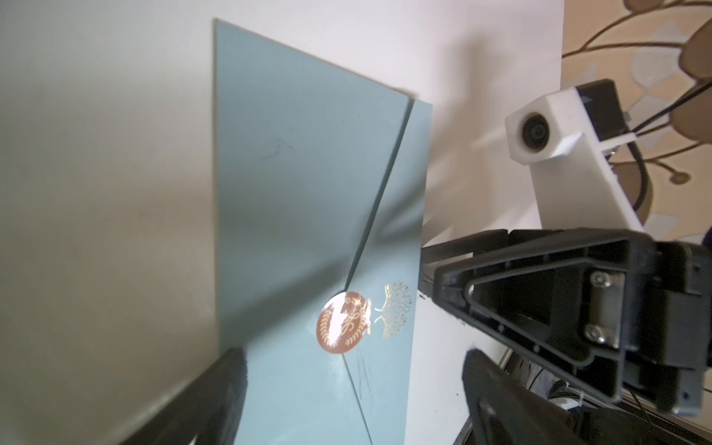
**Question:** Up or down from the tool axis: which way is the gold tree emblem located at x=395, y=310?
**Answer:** Down

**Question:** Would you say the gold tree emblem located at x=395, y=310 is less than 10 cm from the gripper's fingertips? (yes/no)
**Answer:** Yes

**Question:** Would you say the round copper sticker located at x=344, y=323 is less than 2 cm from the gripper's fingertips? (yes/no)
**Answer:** No

